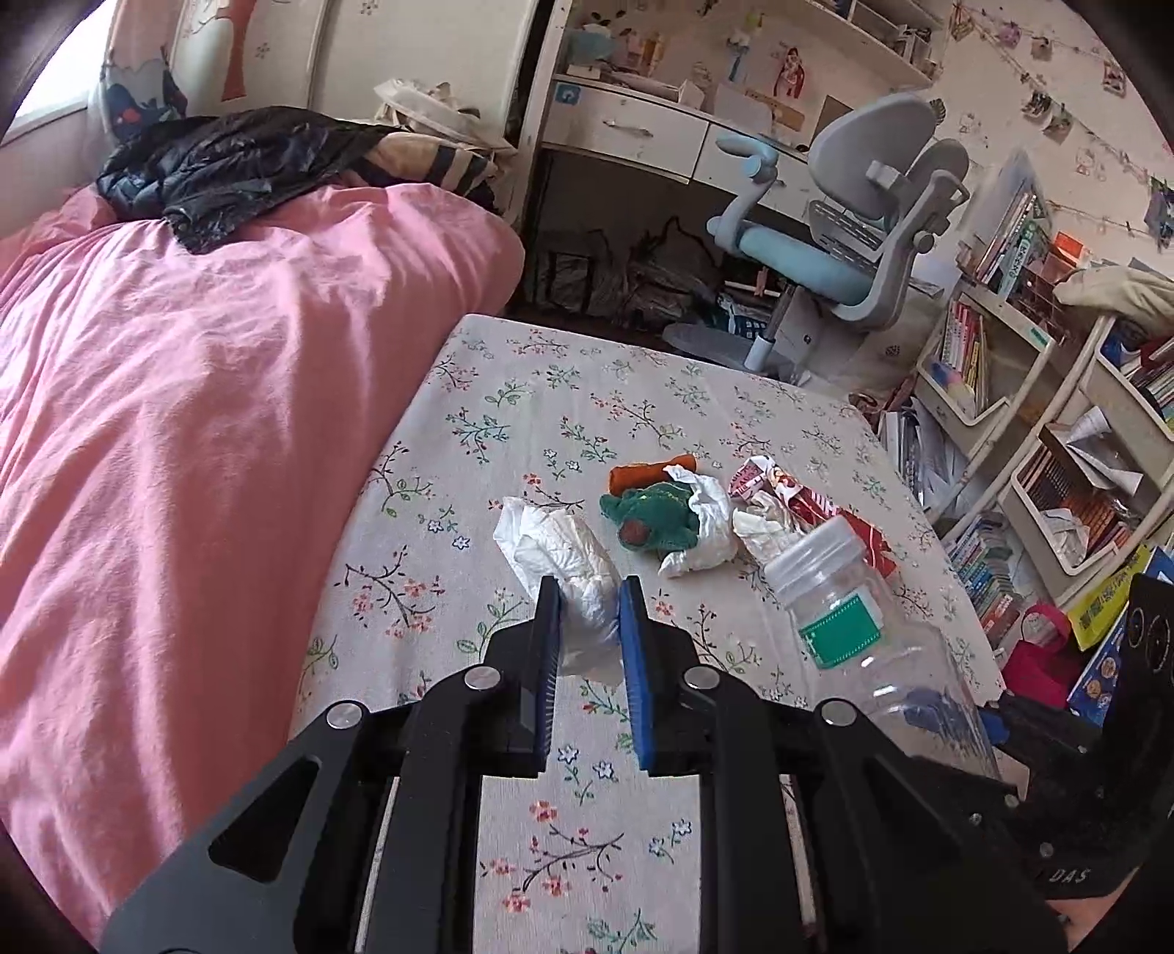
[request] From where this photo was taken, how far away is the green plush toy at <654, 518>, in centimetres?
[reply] about 25.4 cm
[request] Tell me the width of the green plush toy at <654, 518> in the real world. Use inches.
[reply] about 1.8 in
